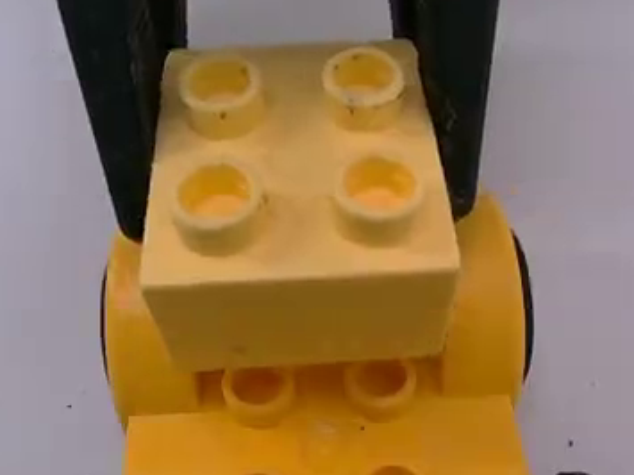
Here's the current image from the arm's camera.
> What's the actual width across the pale block (meters)?
0.032 meters
> Compute the depth of the pale block in camera coordinates. (Unit: meters)
0.075 meters
